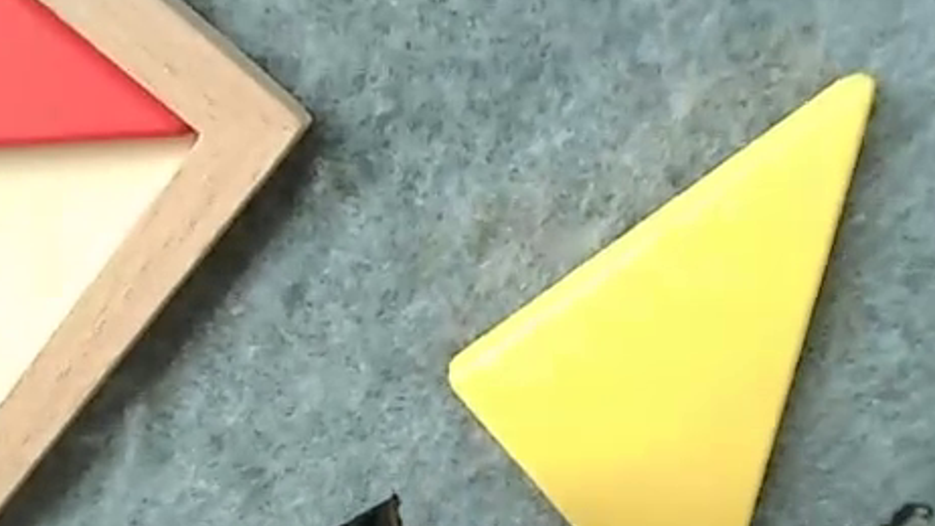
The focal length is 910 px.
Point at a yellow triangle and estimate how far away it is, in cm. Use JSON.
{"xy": [634, 389], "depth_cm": 13.1}
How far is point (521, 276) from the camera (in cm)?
13.3
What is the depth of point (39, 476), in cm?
14.9
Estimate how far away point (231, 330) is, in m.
0.138
